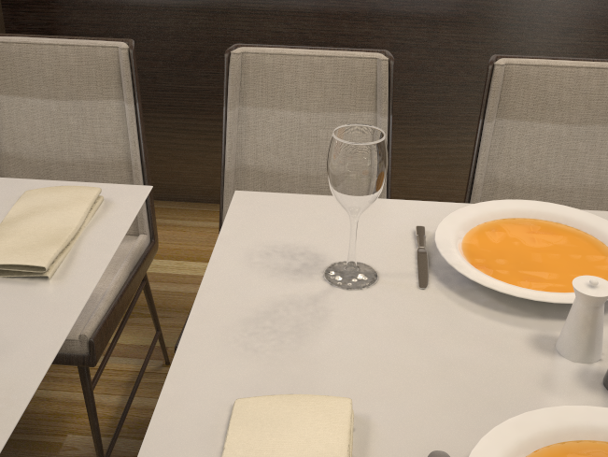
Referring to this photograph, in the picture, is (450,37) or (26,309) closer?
(26,309)

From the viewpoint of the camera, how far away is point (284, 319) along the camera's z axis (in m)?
1.15

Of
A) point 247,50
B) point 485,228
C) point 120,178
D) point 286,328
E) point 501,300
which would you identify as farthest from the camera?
point 120,178

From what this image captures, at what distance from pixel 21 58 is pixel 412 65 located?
1.42m

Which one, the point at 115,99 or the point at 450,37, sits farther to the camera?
the point at 450,37

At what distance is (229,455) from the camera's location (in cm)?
90

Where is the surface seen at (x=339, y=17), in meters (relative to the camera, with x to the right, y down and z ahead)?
(0.12, -0.71, 2.78)

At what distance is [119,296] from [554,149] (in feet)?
3.22

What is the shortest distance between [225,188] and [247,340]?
2.74 ft

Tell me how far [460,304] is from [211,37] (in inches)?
75.0

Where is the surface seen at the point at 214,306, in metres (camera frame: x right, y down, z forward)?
(-0.13, 0.11, 1.17)

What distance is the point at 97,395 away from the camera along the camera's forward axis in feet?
7.06

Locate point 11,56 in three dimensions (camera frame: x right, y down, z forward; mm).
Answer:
(-647, -380, 1832)

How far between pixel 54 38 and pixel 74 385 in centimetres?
91

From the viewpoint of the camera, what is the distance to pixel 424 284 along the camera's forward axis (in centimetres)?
123

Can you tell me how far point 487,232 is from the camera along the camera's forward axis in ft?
4.41

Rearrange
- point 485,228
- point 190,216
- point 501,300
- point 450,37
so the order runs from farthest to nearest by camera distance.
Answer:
1. point 190,216
2. point 450,37
3. point 485,228
4. point 501,300

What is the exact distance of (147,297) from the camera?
2086 mm

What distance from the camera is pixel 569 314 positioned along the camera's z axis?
3.53 feet

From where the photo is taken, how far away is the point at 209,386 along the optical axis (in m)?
1.02

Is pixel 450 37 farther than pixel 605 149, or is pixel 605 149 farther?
pixel 450 37

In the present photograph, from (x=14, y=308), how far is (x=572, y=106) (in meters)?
1.21

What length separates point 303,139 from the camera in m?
1.84
